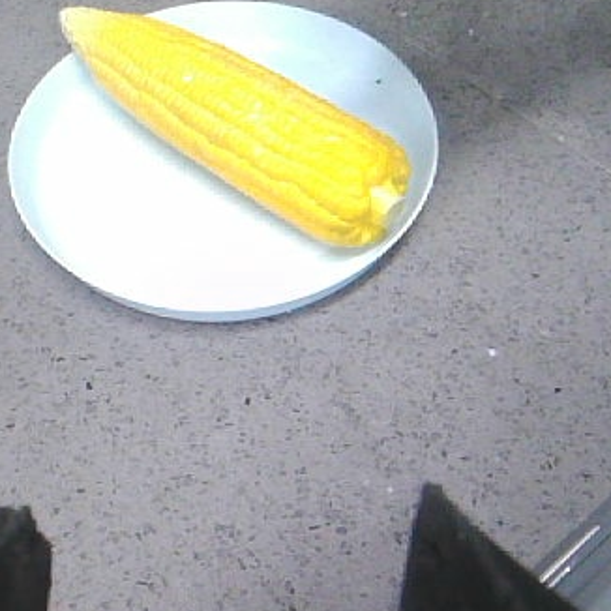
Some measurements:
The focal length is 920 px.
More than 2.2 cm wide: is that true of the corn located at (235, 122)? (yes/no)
yes
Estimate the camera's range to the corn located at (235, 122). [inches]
14.3 in
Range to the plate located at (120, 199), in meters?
0.399 m
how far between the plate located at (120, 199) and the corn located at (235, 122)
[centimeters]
6.6 cm
